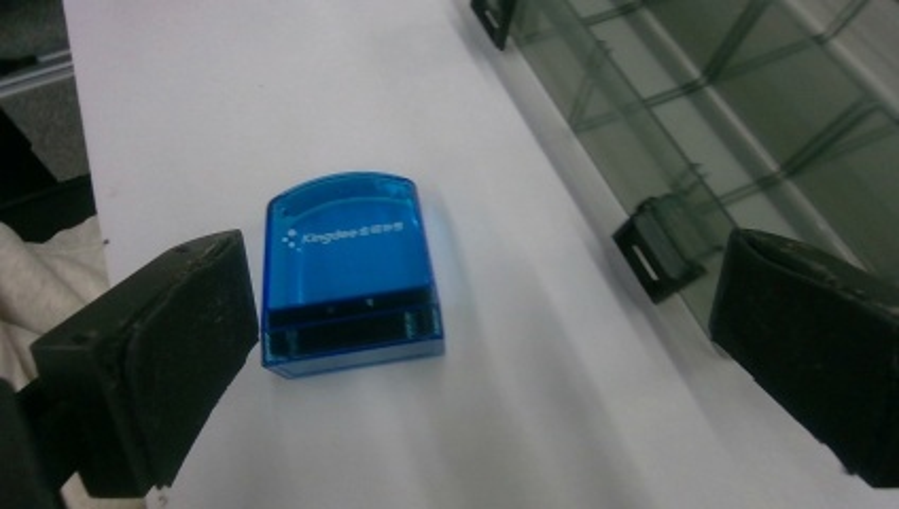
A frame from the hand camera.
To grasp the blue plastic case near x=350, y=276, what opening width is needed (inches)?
1.9 inches.
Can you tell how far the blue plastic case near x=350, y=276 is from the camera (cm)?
13.4 centimeters.
